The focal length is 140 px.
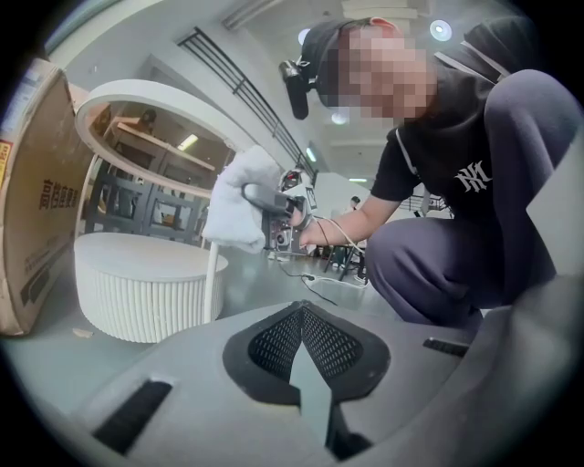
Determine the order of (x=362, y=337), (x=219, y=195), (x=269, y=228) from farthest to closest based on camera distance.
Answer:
(x=269, y=228) → (x=219, y=195) → (x=362, y=337)

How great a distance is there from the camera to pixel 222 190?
0.163m

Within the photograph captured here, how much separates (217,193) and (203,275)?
0.164 metres

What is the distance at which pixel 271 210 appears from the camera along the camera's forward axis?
0.772 ft

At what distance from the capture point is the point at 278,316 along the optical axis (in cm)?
8.1

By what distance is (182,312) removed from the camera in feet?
0.617

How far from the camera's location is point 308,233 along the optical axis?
12.94 inches

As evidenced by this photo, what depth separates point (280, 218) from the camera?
0.274m

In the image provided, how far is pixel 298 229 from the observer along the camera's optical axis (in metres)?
0.288

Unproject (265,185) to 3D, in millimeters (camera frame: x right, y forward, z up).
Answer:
(-48, 208, 73)

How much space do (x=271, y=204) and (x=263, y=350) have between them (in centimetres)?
19.1

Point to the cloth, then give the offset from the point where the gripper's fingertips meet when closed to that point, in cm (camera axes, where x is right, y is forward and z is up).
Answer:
(238, 200), offset (-8.6, 6.8, 9.7)

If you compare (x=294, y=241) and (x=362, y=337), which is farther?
(x=294, y=241)

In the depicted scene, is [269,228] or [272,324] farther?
[269,228]

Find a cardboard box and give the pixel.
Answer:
(36, 191)

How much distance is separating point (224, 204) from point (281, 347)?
0.540 feet

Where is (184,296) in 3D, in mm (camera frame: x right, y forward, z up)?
(-201, 194, -118)

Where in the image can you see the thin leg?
(210,282)

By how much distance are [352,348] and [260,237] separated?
0.158 meters

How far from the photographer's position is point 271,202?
215 millimetres
